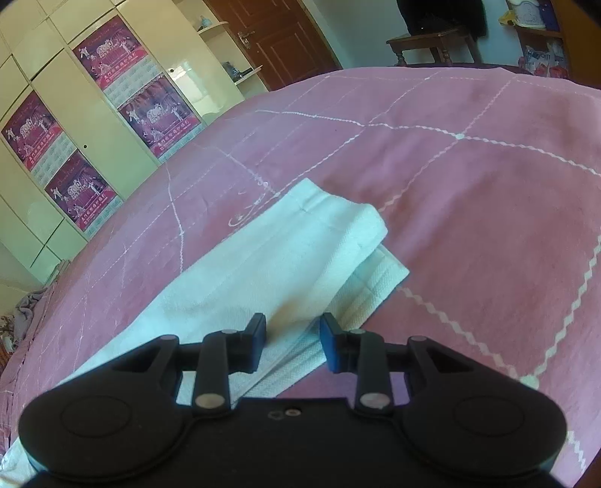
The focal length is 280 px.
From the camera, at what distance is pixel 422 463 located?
3.9 centimetres

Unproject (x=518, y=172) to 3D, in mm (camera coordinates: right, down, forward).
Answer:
(168, -62, 154)

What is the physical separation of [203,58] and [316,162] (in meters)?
1.873

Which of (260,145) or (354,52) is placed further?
(354,52)

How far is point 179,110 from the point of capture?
64.30 inches

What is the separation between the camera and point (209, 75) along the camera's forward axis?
63.42 inches

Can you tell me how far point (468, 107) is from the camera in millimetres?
237

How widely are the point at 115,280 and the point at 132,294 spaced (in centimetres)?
15.2

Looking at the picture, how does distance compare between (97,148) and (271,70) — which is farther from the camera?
(271,70)

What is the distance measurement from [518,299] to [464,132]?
179mm

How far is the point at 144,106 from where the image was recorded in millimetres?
1502

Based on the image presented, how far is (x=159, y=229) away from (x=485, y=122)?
0.544m

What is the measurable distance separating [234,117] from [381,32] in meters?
1.937

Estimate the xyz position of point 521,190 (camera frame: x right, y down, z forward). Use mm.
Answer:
(158, -45, 145)

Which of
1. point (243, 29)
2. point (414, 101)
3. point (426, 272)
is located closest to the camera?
point (426, 272)

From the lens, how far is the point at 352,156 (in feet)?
0.942

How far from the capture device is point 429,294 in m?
0.141

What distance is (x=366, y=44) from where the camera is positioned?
201.8 cm

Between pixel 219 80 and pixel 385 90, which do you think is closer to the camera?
pixel 385 90

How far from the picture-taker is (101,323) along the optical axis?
39.1 cm

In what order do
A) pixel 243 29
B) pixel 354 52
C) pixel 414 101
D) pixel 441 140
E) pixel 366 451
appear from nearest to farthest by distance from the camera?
pixel 366 451, pixel 441 140, pixel 414 101, pixel 243 29, pixel 354 52

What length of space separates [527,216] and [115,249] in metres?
0.786

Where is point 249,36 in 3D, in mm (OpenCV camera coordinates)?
(-407, -1983, 1948)
